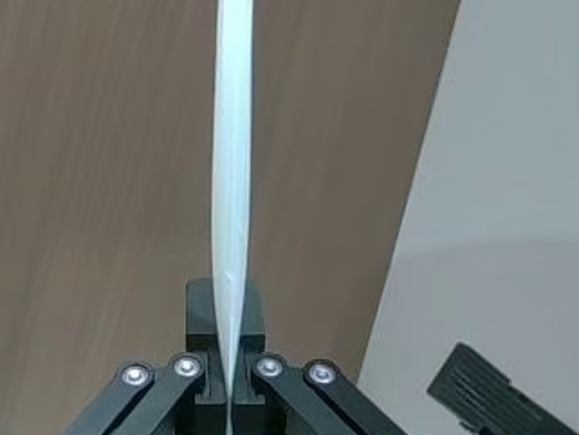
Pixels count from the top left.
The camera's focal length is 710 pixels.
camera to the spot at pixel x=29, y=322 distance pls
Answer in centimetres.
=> Close to 34.5 cm.
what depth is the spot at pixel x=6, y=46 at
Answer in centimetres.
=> About 28.4 cm.
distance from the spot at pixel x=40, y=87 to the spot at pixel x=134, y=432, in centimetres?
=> approx 20.6 cm
